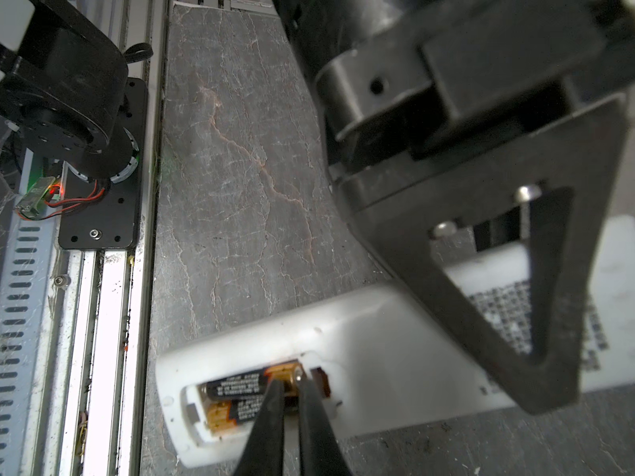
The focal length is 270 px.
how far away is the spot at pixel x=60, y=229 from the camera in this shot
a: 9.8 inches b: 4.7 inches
a

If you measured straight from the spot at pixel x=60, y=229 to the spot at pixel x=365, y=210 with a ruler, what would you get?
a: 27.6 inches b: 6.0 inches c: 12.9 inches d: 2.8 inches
c

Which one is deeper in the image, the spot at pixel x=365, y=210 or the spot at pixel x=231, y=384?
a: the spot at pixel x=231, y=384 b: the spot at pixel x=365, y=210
a

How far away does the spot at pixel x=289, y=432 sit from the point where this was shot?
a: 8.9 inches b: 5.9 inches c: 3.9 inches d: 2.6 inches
c

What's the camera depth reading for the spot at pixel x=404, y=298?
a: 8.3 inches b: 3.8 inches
b

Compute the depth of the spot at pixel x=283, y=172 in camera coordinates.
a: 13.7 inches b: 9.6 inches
a

